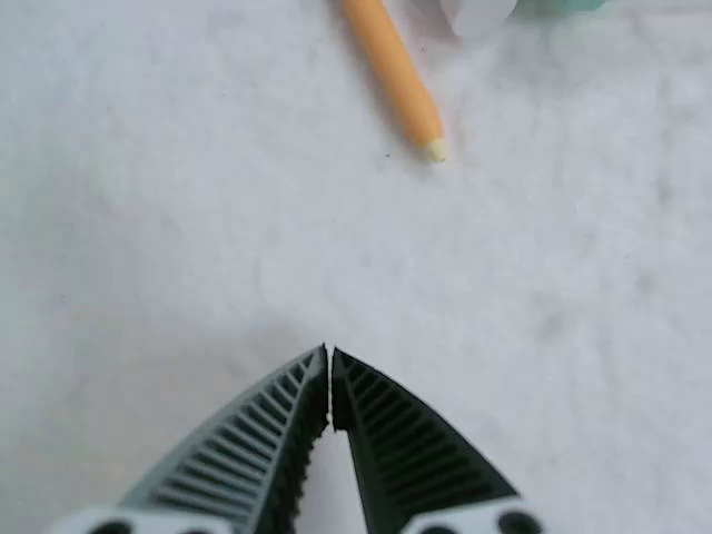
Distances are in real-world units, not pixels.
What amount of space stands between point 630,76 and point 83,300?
212 millimetres

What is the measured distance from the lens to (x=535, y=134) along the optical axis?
0.602 ft

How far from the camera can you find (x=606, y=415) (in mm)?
169

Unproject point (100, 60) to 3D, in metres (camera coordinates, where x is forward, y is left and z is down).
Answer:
(0.198, 0.101, -0.082)

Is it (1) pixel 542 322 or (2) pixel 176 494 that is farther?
(1) pixel 542 322

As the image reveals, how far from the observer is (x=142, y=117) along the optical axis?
19.2 cm

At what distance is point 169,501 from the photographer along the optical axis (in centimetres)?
8.1

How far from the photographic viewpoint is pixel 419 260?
17.7cm

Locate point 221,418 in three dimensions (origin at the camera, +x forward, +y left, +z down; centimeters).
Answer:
(10.0, 2.7, 2.9)

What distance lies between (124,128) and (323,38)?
83mm

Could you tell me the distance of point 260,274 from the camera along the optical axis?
7.08 inches

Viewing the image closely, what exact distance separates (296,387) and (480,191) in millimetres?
104

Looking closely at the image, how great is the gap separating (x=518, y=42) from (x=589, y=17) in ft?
0.094

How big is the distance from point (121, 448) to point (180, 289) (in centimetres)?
5.6

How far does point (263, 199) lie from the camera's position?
0.184 m

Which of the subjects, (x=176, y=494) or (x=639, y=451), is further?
(x=639, y=451)

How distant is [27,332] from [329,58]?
149mm

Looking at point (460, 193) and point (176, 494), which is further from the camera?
point (460, 193)

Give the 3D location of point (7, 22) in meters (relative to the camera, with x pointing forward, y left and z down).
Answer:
(0.201, 0.141, -0.100)

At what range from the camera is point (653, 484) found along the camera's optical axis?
0.541ft

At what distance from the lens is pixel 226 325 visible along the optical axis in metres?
0.175
